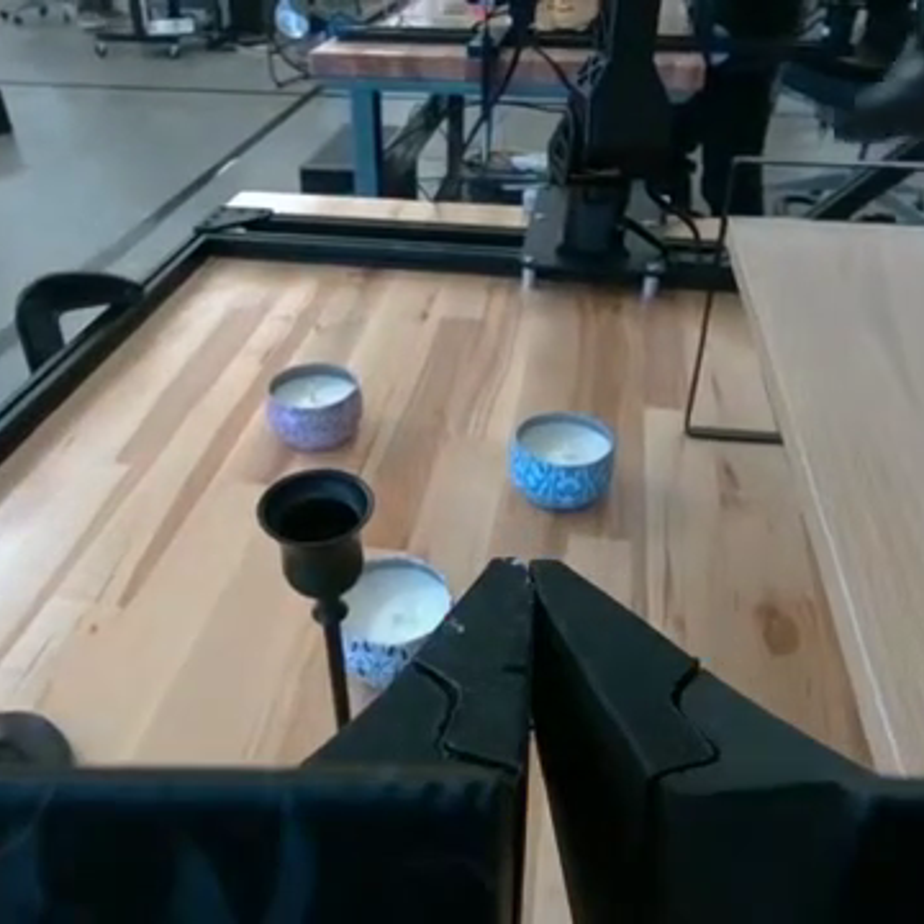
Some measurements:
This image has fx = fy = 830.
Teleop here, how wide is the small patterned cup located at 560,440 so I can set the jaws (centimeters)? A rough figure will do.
6 cm

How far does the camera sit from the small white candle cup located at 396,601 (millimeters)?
404 mm

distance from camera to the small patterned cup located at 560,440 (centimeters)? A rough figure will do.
52 cm

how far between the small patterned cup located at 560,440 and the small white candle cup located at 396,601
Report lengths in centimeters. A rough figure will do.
17 cm

